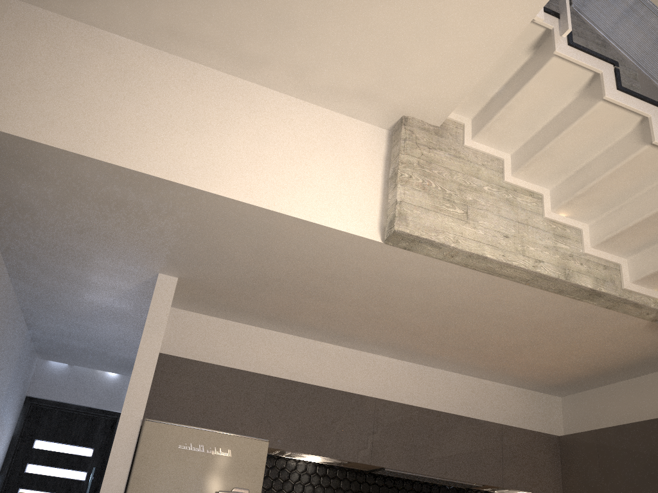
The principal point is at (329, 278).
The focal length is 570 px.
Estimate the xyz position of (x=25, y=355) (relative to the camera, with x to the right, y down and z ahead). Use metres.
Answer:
(-3.13, 0.80, 5.87)

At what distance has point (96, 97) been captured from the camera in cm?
300

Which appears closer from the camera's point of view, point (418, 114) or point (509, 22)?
point (509, 22)

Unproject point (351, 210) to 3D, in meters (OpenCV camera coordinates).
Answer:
(0.13, -0.39, 3.31)

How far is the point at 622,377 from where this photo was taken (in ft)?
16.3

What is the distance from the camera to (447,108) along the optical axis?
341cm

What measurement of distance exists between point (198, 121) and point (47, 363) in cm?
476

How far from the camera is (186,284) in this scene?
13.7 ft

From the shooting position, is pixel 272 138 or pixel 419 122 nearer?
pixel 272 138

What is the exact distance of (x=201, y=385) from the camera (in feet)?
13.6

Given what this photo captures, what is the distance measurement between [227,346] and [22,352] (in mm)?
2437

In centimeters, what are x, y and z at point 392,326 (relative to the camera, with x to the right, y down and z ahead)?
(50, 38, 448)

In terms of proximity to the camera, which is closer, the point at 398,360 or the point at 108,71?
the point at 108,71

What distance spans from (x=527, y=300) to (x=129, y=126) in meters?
2.67

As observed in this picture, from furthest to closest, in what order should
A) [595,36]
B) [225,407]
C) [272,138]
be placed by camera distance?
[595,36], [225,407], [272,138]

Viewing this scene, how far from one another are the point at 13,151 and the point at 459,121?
2.57m

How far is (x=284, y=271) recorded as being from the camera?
3806 mm

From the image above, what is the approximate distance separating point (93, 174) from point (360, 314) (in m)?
2.17

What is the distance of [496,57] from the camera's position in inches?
119

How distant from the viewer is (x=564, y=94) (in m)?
3.17

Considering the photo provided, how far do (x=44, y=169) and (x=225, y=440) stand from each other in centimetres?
196

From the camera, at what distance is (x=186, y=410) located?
405 centimetres

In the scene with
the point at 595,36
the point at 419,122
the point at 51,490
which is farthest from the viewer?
the point at 51,490
